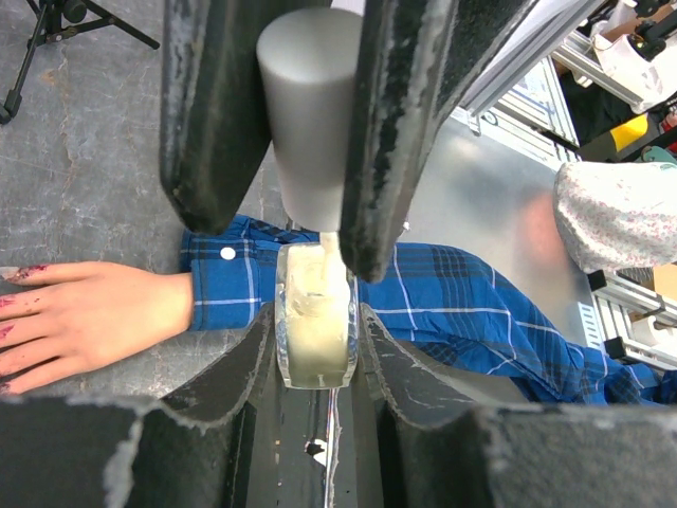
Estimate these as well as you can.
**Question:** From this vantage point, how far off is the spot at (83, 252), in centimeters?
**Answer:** 37.9 centimeters

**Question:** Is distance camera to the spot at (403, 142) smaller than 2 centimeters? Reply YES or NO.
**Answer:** NO

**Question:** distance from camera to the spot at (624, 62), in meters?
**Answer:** 1.250 meters

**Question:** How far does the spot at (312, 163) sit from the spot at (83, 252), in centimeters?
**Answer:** 38.1 centimeters

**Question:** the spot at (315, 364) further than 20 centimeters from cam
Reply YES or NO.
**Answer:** NO

